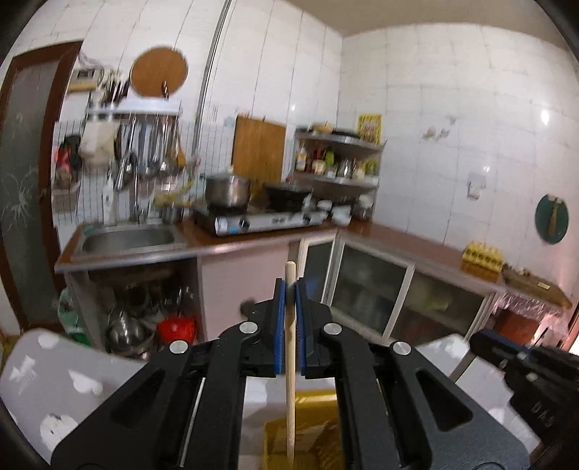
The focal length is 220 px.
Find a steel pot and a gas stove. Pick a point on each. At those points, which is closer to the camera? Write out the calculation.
Steel pot: at (226, 189), depth ≈ 108.3 cm
Gas stove: at (222, 222), depth ≈ 97.8 cm
Depths: 97.8 < 108.3
Answer: gas stove
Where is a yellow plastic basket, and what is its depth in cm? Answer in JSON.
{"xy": [312, 413], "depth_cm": 15.1}
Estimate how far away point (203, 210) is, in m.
1.098
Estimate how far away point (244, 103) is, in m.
1.381
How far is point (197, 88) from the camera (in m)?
1.127
